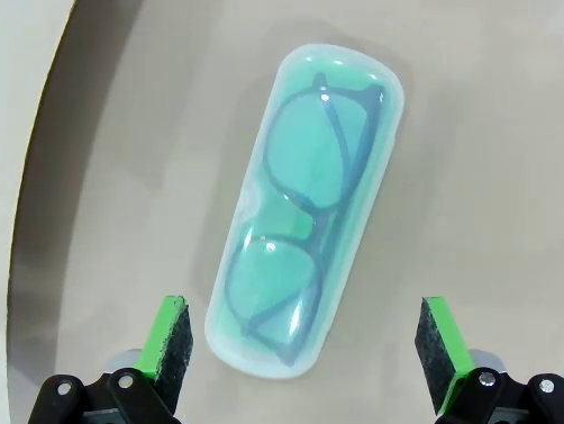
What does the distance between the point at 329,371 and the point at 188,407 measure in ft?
0.329

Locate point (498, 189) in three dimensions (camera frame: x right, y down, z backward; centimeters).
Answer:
(11.0, -1.1, -18.9)

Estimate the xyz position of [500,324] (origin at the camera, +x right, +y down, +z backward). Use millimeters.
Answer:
(118, 62, -195)

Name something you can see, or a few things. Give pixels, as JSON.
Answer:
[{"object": "mint green glasses case", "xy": [307, 215]}]

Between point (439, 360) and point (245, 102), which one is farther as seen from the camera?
point (245, 102)

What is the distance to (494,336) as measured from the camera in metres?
0.197

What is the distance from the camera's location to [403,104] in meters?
0.197

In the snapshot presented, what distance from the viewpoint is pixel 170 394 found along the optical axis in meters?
0.108

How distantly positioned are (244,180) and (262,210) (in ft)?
0.064

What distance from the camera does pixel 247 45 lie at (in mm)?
213

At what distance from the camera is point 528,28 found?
17.5 centimetres

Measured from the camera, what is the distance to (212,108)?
8.66 inches

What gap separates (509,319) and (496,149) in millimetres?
93

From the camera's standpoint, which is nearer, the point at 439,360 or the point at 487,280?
the point at 439,360

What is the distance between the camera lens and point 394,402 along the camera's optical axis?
21.5cm

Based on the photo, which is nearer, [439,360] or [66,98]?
[439,360]

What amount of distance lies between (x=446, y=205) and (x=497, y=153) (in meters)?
0.038

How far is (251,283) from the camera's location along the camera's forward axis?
225 mm
